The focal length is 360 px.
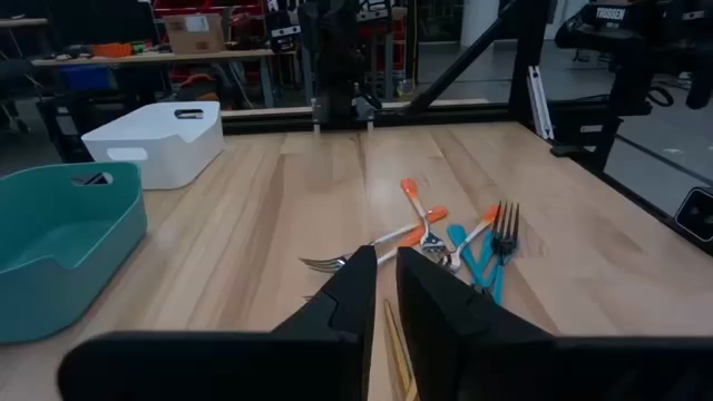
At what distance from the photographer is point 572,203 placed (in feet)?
1.489

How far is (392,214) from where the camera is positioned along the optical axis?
0.447 m

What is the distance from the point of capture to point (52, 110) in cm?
255.6

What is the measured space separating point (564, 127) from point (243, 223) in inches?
26.59

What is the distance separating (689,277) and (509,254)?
15.8 cm

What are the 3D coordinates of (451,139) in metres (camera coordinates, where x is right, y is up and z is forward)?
(0.171, 0.119, 0.664)

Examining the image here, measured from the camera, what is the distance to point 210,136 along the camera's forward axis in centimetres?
59.7

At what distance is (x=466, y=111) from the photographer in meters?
0.759

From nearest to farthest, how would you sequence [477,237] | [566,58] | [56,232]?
1. [477,237]
2. [56,232]
3. [566,58]

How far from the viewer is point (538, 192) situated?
1.584 ft

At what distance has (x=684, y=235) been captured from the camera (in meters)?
0.382

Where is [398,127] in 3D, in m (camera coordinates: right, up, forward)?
(0.081, 0.157, 0.738)

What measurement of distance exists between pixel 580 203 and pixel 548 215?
0.058m

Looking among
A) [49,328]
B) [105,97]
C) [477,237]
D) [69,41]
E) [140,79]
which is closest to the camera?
[49,328]

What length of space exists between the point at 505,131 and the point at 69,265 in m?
0.697

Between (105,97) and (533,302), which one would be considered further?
(105,97)

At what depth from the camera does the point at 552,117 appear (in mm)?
740

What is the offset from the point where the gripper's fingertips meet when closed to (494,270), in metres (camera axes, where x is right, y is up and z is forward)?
(0.119, -0.044, 0.235)

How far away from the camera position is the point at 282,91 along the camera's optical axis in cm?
364.2

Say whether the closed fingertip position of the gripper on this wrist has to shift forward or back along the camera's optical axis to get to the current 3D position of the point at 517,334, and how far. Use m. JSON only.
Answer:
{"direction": "back", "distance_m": 0.052}

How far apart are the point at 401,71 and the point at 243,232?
3724mm

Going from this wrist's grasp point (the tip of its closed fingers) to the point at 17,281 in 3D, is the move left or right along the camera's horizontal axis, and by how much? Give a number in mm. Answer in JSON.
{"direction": "left", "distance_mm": 260}

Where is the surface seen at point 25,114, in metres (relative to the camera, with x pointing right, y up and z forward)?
(-3.267, 0.882, 3.499)

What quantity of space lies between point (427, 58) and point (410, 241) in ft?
16.055

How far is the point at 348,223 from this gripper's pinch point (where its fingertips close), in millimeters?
324

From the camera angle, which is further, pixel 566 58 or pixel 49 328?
pixel 566 58

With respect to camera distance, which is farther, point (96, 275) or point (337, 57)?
point (337, 57)
